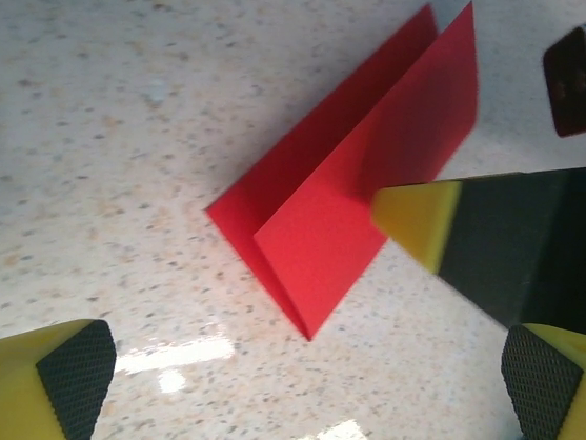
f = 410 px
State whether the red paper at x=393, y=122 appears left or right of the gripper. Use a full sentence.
The lateral correction needed for the red paper is to the right.

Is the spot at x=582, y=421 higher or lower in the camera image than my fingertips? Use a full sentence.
In the camera image, the spot at x=582, y=421 appears lower than the fingertips.

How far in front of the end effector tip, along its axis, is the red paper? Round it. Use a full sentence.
Depth-wise, along the approach, the red paper lies in front of the fingers by 0.14 metres.

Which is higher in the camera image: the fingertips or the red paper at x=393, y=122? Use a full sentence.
In the camera image, the red paper at x=393, y=122 appears higher than the fingertips.

